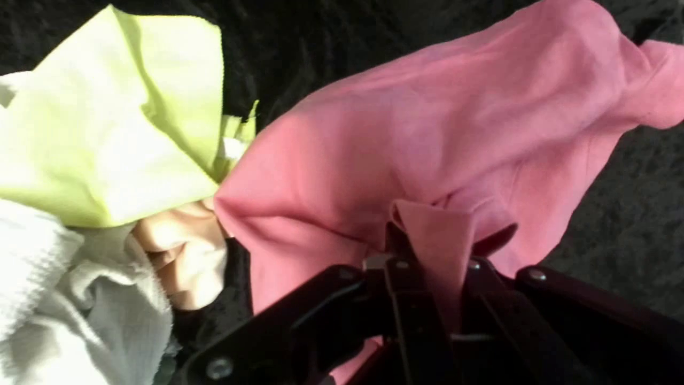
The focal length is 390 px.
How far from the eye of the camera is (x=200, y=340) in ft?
1.29

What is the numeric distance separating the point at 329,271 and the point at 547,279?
2.57 inches

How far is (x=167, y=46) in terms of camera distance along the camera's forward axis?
31.8 cm

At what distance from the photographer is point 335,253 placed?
163 millimetres

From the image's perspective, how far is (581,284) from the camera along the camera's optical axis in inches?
4.59

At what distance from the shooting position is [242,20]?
0.32 metres

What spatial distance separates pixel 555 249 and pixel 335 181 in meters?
0.30

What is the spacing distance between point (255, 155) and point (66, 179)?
0.21 metres

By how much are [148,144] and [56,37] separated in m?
0.14

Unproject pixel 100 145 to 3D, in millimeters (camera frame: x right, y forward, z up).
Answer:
(-183, 295, 37)

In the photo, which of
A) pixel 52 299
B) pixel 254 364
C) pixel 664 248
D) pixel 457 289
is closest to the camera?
pixel 254 364

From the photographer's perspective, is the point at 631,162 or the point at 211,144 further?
the point at 631,162

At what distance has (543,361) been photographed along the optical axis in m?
0.08

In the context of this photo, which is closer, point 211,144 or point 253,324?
point 253,324

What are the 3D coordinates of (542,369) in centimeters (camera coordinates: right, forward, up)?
(3.8, 7.5, -3.3)

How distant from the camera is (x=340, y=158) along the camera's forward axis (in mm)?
165

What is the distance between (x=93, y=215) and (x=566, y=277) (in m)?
0.31

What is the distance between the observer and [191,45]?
321 mm

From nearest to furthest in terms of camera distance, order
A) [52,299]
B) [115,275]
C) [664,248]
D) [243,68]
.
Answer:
[52,299] < [115,275] < [243,68] < [664,248]

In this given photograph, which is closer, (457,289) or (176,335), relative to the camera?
(457,289)

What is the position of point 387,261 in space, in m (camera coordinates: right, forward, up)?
(0.014, 0.129, -0.022)

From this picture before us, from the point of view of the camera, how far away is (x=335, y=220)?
168mm

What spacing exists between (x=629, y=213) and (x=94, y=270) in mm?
458
